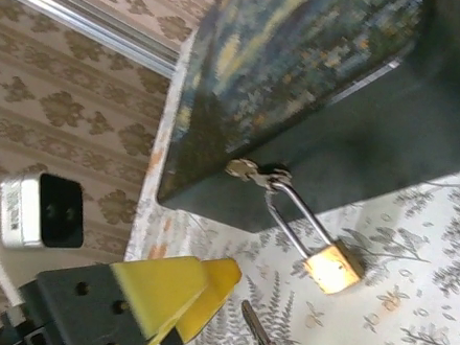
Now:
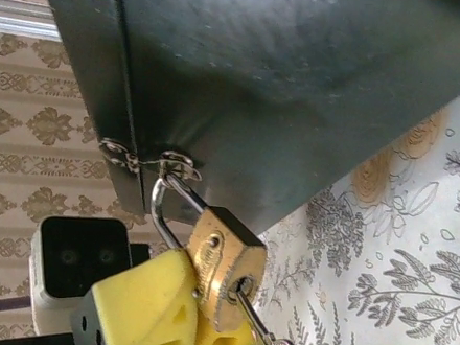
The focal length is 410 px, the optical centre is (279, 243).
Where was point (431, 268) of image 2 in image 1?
[370, 238]
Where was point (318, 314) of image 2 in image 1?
[257, 283]
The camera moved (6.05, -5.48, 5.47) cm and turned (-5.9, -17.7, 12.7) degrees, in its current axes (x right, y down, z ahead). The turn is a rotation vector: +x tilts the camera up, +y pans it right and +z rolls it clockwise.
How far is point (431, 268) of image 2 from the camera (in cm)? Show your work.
Same point in image 1: (370, 238)
Lens distortion: small
Without the rotation = (370, 238) rotated by (5.9, 17.7, -12.7) degrees = (509, 154)
Disparity in y = 154 - 268 = -114 px
Pixels from centre = 154 - 243 = -89 px
Depth = (focal length × move down - pixels from centre × move ahead) / disparity = (410 × (-5.48) - (-89) × 5.47) / (-114) = (-2246.8 - (-486.83)) / (-114) = -1759.97 / (-114) = 15.4 cm
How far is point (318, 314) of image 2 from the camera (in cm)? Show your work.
Same point in image 1: (257, 283)
Lens distortion: small
Without the rotation = (257, 283) rotated by (5.9, 17.7, -12.7) degrees = (390, 231)
Disparity in y = 231 - 314 = -83 px
Pixels from centre = 231 - 243 = -12 px
Depth = (focal length × move down - pixels from centre × move ahead) / disparity = (410 × (-5.48) - (-12) × 5.47) / (-83) = (-2246.8 - (-65.64)) / (-83) = -2181.16 / (-83) = 26.3 cm
